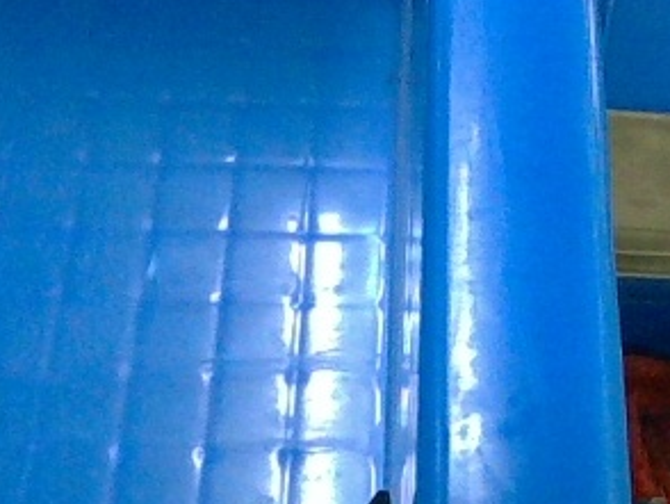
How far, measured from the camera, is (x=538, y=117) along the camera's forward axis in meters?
0.085

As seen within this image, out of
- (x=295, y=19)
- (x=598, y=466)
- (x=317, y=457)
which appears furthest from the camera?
(x=295, y=19)

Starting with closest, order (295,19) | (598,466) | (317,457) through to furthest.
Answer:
1. (598,466)
2. (317,457)
3. (295,19)

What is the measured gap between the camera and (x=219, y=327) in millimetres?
250

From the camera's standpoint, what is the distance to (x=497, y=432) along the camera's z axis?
7.3cm

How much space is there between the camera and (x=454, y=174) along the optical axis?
8.4cm

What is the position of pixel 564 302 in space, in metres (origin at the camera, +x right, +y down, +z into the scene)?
(0.020, 0.004, 0.077)

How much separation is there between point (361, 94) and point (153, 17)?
68 millimetres

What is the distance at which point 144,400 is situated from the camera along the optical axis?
0.242m

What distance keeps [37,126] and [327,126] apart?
84 millimetres

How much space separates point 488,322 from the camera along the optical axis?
0.077 meters

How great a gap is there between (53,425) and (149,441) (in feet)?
0.082

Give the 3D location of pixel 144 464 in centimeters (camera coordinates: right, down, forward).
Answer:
(-4.8, 5.4, 23.4)

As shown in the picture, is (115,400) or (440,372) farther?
(115,400)

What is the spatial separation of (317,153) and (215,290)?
5.1cm

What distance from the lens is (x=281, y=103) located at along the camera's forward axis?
10.89 inches

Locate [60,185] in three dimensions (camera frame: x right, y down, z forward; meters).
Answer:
(-0.077, -0.018, 0.269)

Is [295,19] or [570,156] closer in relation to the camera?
[570,156]

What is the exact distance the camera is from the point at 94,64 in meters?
0.285

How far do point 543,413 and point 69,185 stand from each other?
0.218 m

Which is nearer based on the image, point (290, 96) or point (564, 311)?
point (564, 311)

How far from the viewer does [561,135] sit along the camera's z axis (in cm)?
8.4

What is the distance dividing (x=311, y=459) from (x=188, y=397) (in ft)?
0.119
